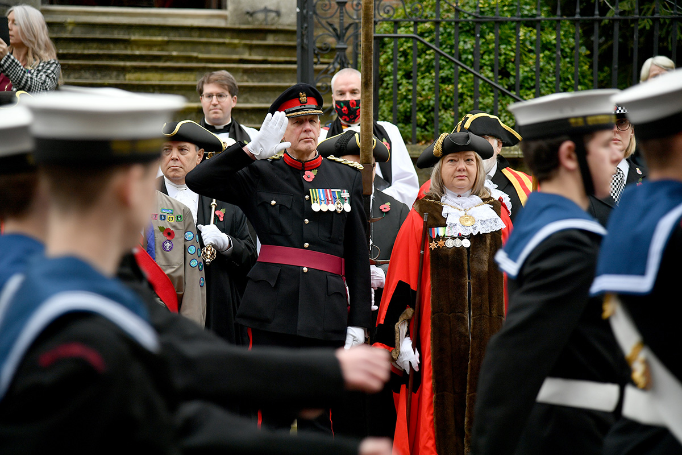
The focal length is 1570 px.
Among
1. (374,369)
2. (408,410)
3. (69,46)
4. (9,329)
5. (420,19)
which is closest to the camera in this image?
(9,329)

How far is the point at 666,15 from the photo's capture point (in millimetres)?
15477

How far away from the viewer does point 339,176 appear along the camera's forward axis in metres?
9.70

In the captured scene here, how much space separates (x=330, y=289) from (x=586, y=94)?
13.4 ft

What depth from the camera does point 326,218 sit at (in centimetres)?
934

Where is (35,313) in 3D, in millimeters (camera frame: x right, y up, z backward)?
(-555, -156, -2852)

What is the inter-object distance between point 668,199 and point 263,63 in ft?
55.2

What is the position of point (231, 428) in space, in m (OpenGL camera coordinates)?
(-0.26, -0.47, -3.68)

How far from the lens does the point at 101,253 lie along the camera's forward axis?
316 cm

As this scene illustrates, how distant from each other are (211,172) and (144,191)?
5830 mm

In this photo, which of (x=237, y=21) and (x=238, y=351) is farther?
(x=237, y=21)

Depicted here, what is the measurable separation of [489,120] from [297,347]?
3.47 m

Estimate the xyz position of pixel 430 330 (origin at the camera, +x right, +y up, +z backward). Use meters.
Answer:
(0.55, -0.63, -9.59)

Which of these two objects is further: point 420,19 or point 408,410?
point 420,19

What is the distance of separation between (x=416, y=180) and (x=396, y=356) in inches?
145

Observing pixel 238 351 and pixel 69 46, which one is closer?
pixel 238 351

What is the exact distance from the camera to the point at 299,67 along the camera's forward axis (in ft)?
56.6

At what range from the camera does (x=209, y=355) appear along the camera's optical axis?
4.03 meters

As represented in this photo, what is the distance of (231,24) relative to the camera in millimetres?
22297

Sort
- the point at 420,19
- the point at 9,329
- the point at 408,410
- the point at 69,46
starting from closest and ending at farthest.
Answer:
the point at 9,329, the point at 408,410, the point at 420,19, the point at 69,46

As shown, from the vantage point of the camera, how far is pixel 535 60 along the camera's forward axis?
55.9 ft

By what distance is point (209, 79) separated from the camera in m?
13.1

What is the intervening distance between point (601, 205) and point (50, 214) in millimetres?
6868
